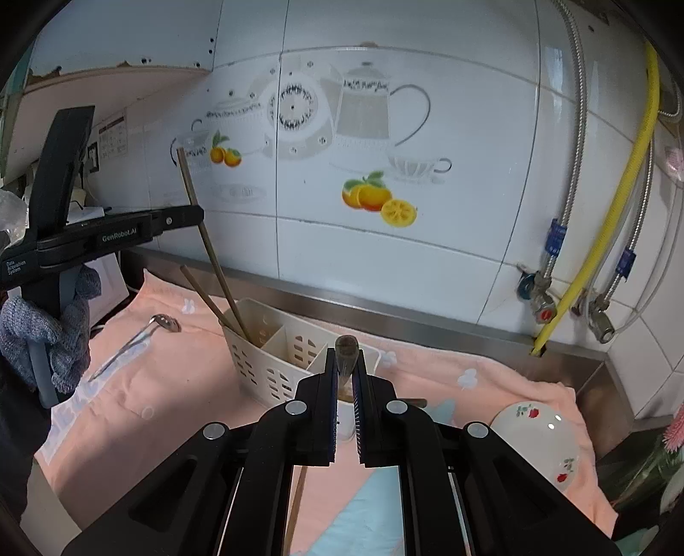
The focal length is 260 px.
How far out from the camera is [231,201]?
39.0 centimetres

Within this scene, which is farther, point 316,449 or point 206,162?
point 206,162

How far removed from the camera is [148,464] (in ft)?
0.724

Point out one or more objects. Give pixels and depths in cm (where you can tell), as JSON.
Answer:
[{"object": "metal spoon", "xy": [166, 323], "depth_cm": 43.4}, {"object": "white slotted utensil caddy", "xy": [273, 368], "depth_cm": 27.4}, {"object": "yellow hose", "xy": [622, 201]}]

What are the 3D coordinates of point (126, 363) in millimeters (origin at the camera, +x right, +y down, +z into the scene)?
(-400, 153, 346)

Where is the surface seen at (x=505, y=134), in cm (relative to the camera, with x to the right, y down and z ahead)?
(19.4, -17.4, 23.5)

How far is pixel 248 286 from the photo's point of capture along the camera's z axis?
1.422 feet

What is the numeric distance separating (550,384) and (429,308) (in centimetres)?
27.2

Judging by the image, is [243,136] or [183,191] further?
[183,191]

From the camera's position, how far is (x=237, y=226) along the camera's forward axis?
41.1 cm

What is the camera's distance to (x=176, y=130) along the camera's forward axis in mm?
345

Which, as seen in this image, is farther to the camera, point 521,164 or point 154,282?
point 154,282

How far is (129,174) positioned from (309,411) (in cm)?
65.9

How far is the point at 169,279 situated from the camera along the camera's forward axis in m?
0.501

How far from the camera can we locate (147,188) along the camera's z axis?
0.428 m

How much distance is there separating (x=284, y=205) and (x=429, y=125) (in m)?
0.228

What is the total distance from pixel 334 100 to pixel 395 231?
0.628 ft

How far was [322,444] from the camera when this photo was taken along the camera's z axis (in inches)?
2.36
